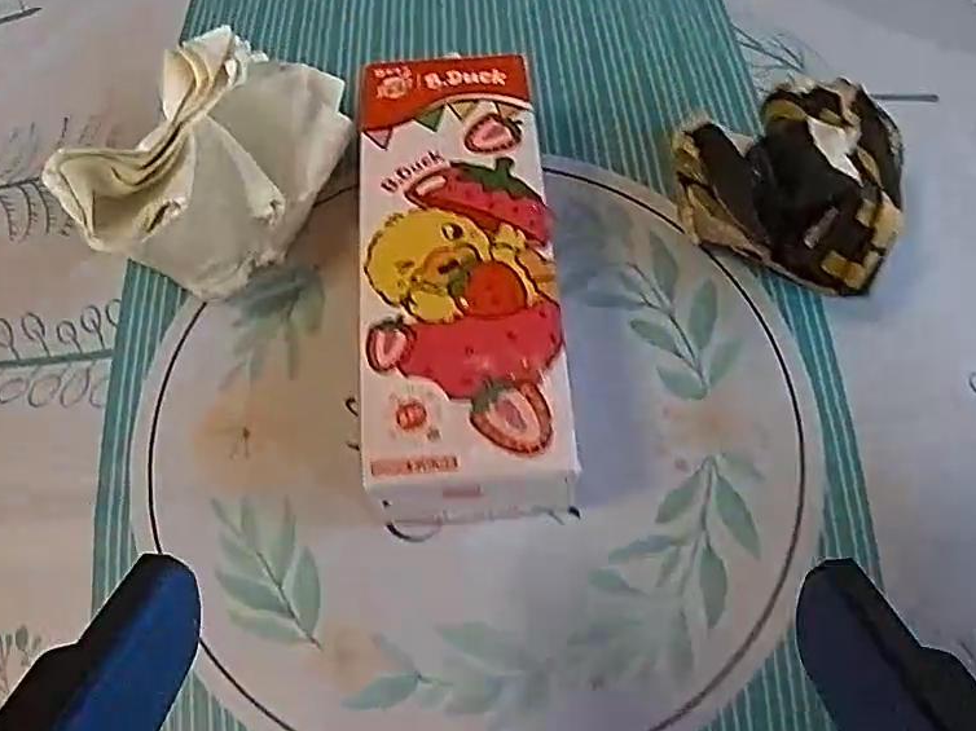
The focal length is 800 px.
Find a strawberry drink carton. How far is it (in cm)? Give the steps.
Position in the image: (465, 286)
Opposite edges: (358, 296), (556, 282)
Size in the image = sqrt((556 - 358)**2 + (296 - 282)**2) = 198 px
True size ~ 5.0 cm
Depth = focal length * true size / size in the image = 800 * 5.0 / 198 = 20.2 cm
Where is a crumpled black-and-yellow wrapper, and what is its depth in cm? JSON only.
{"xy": [795, 189], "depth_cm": 20.5}
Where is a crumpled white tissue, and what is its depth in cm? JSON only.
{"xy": [206, 176], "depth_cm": 20.8}
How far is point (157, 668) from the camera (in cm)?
9.9
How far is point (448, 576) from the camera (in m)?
0.21
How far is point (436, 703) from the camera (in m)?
0.19
